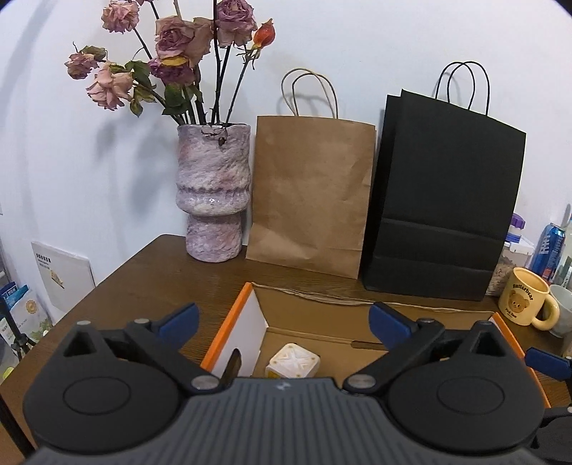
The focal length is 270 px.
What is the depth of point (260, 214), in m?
0.486
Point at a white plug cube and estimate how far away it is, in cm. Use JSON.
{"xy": [292, 360], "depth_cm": 24.4}
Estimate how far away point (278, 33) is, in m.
0.392
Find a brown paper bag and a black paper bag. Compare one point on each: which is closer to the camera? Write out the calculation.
Brown paper bag: at (312, 165), depth ≈ 42.9 cm
Black paper bag: at (447, 176), depth ≈ 34.9 cm
Comparison: 34.9 < 42.9
Closer: black paper bag
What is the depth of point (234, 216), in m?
0.467
